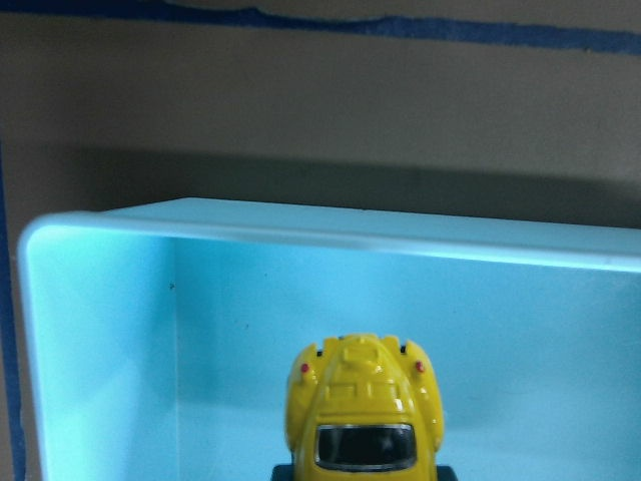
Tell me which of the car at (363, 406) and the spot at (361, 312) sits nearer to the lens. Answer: car at (363, 406)
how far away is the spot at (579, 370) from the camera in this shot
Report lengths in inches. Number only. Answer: 10
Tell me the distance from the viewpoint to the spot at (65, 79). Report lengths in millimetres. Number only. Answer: 252
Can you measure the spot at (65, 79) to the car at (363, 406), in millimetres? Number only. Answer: 237
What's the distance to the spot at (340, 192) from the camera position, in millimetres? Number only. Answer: 248
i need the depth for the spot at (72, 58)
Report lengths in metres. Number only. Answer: 0.25
